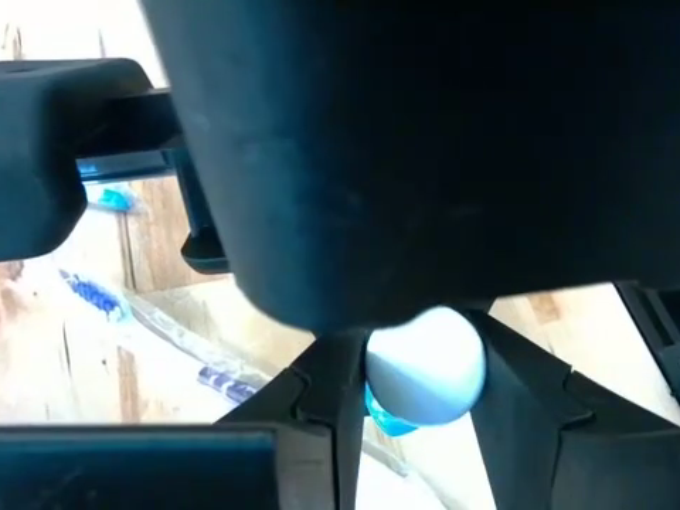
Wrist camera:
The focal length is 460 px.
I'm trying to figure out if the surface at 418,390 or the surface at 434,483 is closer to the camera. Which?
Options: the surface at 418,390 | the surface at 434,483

the surface at 418,390

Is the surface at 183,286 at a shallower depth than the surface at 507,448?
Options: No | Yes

No

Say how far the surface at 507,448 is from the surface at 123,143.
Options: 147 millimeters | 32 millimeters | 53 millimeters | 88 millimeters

88 millimeters

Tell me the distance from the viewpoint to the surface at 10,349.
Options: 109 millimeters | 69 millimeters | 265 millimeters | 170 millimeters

170 millimeters

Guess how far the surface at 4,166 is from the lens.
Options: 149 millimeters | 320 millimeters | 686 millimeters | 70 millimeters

70 millimeters

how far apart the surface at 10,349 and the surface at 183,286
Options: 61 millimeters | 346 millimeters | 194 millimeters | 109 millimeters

61 millimeters

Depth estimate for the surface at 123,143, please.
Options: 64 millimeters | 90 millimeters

90 millimeters

